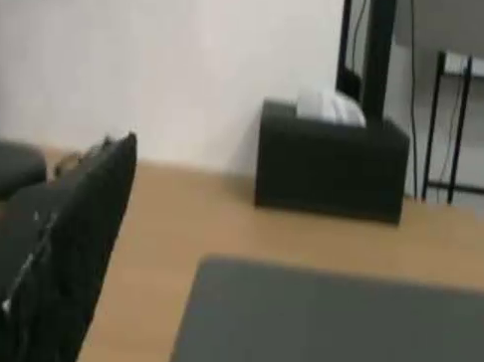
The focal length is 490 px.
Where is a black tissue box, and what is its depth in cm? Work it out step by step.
Position in the image: (322, 167)
Edge pixels: (258, 152), (405, 171)
Apparent size = sqrt((405 - 258)**2 + (171 - 152)**2) = 148 px
Actual size ~ 20.0 cm
Depth = focal length * actual size / apparent size = 490 * 20.0 / 148 = 66.2 cm
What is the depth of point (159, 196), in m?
0.647
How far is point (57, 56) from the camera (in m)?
0.740
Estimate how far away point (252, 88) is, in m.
0.755
